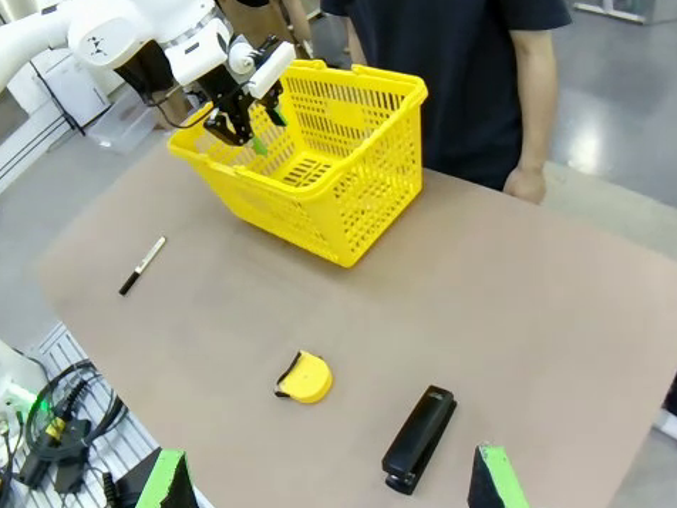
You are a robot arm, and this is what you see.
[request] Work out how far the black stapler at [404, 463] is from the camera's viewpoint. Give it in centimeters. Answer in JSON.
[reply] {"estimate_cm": 50.0}
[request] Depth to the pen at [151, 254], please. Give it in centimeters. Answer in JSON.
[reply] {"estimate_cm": 91.8}
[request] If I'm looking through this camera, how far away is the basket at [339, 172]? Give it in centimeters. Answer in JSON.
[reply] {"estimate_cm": 58.3}
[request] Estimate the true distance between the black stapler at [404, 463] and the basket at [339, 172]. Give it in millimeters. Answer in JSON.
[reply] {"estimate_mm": 329}
